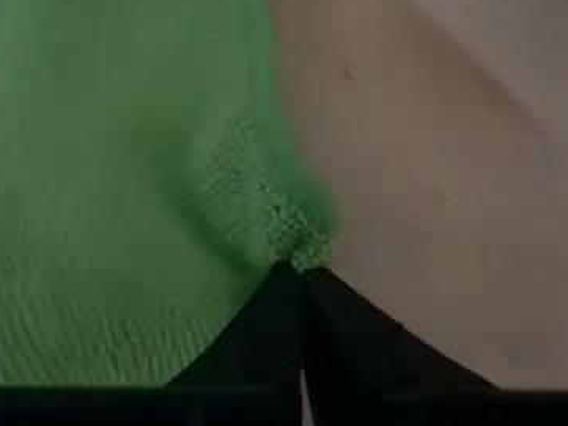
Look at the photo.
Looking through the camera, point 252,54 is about 123 millimetres away.
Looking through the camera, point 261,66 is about 122 millimetres away.
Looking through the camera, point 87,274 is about 116 millimetres away.
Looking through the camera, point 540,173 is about 121 millimetres away.
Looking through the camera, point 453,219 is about 118 millimetres away.
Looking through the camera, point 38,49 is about 123 millimetres away.
